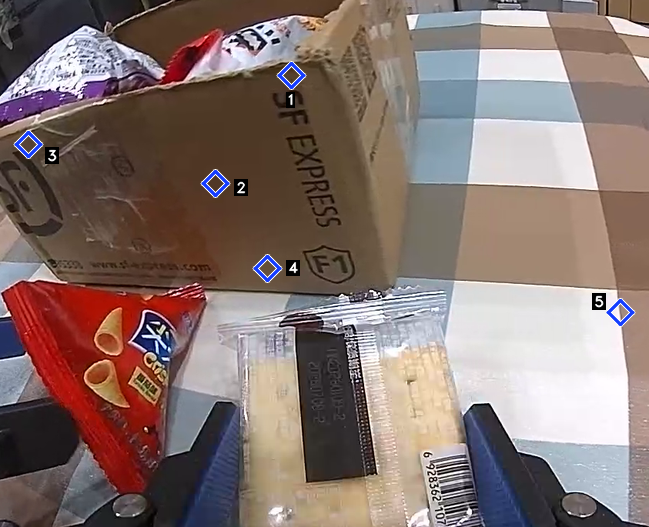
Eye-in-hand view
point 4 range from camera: 0.191 m
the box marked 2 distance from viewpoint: 0.161 m
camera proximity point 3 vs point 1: point 1
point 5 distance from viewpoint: 0.153 m
